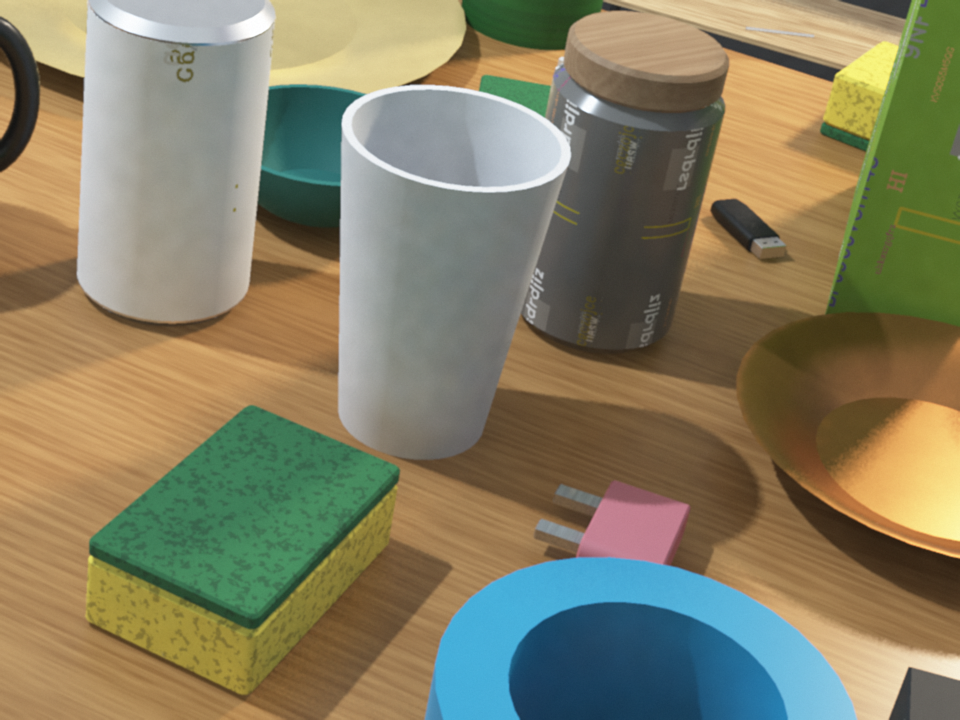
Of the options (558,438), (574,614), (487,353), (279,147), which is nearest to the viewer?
(574,614)

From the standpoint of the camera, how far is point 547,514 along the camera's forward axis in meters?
0.62

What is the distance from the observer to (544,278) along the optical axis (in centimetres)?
70.0

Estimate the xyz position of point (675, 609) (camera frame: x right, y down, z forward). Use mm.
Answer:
(56, 71, 513)

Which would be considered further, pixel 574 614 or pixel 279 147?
pixel 279 147

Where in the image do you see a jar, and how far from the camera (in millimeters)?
(626, 178), 665 millimeters

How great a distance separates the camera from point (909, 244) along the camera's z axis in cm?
72.4

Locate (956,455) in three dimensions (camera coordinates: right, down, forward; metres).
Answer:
(0.181, 0.036, 0.684)

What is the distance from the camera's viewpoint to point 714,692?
518 mm

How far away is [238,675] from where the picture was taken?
519 millimetres

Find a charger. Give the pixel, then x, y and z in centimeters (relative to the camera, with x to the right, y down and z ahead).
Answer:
[619,524], at (4.6, 5.4, 59.6)

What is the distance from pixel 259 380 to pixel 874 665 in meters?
0.24

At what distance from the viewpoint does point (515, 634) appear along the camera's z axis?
0.49 meters

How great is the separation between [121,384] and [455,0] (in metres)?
0.39

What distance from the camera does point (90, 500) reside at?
589mm

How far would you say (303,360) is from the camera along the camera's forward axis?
677mm

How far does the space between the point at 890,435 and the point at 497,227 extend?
0.20 m

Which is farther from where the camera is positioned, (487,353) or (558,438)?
(558,438)

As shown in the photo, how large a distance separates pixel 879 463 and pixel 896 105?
140mm
